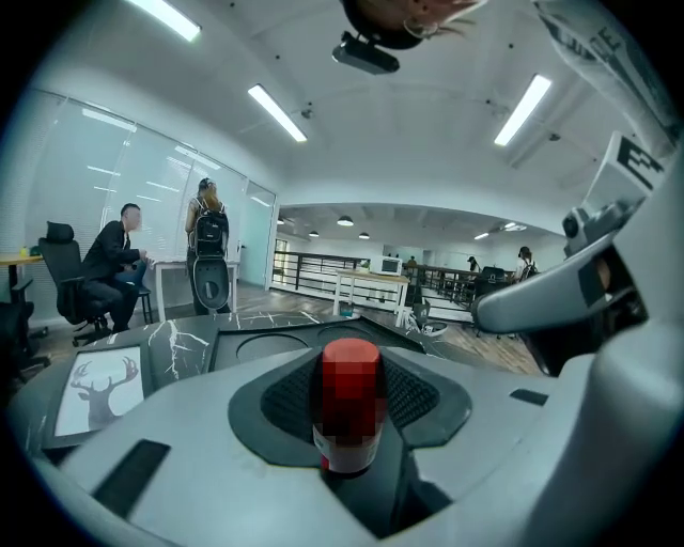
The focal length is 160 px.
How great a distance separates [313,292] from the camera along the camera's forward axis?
363.2 centimetres

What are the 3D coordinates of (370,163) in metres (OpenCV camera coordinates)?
(0.541, -2.328, 3.065)

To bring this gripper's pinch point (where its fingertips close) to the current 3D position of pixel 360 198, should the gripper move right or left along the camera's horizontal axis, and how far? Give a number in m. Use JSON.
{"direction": "right", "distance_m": 0.316}

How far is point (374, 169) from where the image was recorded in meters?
3.048

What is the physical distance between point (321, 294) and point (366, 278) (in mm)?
1686

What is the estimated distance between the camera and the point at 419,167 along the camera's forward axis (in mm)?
2793

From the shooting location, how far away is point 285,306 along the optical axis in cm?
272.7

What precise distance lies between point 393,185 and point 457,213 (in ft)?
4.652

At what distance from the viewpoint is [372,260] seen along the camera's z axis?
230.2 cm

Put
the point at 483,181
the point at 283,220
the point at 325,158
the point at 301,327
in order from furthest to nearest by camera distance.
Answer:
the point at 283,220
the point at 325,158
the point at 483,181
the point at 301,327

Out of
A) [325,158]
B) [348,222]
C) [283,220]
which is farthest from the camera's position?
[283,220]

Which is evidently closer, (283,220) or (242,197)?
(242,197)

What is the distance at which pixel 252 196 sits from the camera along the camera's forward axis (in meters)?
2.995

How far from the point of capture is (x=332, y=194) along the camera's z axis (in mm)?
3327

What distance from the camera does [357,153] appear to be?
312.5 cm

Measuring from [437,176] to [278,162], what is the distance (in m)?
3.528

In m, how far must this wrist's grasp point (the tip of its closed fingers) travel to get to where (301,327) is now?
0.137

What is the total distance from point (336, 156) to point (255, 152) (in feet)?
5.757

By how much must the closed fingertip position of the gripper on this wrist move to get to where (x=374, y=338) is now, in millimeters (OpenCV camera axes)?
(37, 47, 125)

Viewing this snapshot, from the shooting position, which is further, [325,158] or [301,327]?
[325,158]

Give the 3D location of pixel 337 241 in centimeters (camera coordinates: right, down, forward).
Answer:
(-26.7, -103.7, 543.9)

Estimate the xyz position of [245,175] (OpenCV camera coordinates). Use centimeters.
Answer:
(-193.1, -187.5, 256.4)

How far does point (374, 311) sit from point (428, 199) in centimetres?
243.3

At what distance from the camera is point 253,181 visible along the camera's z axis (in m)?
2.797

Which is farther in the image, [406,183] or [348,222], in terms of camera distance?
[348,222]

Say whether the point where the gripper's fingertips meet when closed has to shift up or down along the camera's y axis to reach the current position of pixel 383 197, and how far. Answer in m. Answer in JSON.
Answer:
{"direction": "up", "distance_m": 1.572}

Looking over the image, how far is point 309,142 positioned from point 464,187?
3.468 metres
